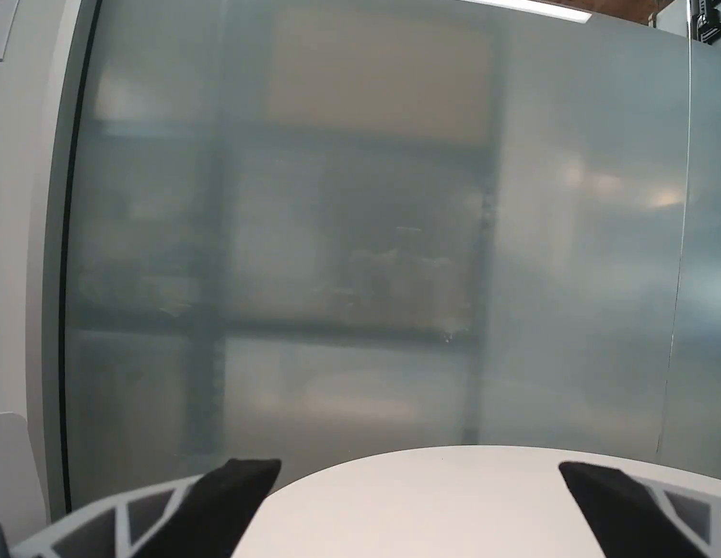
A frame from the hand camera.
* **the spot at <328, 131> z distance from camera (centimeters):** 101.1
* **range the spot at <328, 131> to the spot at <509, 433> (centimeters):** 76.8
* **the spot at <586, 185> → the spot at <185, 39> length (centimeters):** 91.9
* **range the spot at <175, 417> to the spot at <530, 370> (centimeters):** 79.2
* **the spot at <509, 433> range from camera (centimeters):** 99.0
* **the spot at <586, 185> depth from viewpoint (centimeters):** 100.0
